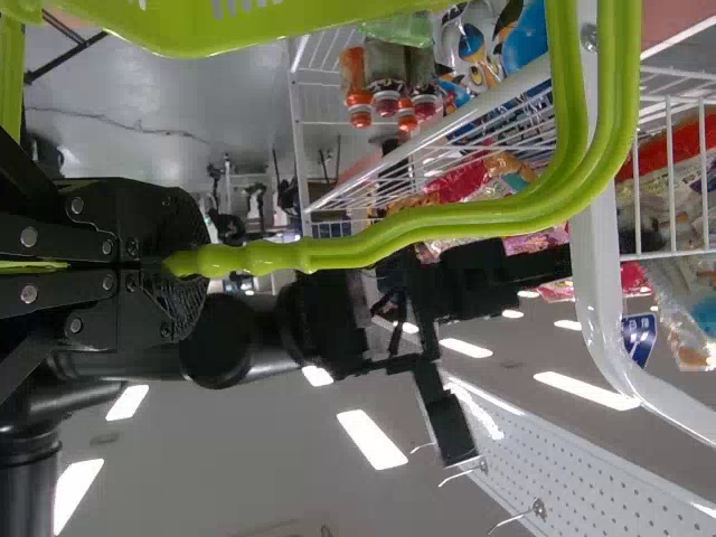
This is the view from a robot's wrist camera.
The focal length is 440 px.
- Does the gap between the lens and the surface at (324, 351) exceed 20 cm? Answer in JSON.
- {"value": true}
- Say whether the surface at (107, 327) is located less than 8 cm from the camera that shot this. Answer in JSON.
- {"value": false}
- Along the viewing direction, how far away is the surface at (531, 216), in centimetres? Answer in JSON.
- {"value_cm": 14.1}
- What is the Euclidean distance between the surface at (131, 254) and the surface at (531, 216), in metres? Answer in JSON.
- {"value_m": 0.136}
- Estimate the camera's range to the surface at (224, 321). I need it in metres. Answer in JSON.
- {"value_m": 0.306}
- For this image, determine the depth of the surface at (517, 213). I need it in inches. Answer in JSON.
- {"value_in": 5.6}
